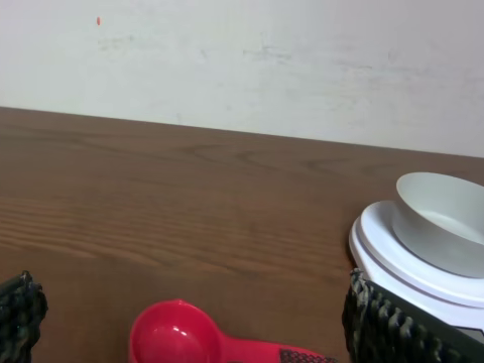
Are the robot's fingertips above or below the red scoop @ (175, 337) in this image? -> In the image, the robot's fingertips are above the red scoop @ (175, 337).
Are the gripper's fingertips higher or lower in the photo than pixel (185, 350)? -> The gripper's fingertips are higher in the photo.
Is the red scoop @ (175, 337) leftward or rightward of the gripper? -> Looks like left.
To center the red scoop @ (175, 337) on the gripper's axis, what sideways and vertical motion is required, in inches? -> It's 0.6 in left and 5.4 in down.
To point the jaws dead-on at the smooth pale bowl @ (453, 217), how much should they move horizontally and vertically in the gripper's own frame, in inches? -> Go 10.8 in right and 4.5 in down.
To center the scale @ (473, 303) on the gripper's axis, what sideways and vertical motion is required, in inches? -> Go 9.3 in right and 5.6 in down.
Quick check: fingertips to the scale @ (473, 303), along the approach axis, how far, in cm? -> It's 13.3 cm.
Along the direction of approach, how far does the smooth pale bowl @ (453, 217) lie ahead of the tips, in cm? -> Something like 22.4 cm.
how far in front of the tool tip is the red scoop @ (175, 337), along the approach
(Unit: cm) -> That'd be 9.6 cm.
